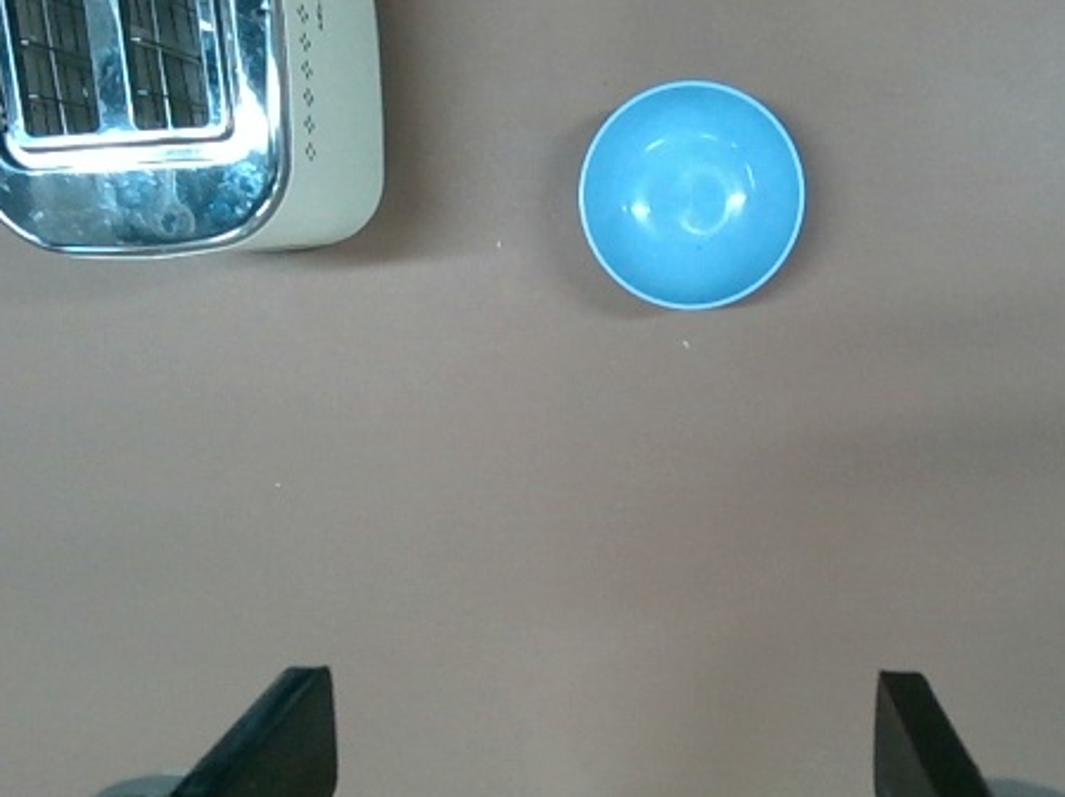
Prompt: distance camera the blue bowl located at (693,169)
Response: 58.8 cm from the camera.

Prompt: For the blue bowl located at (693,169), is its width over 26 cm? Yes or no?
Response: no

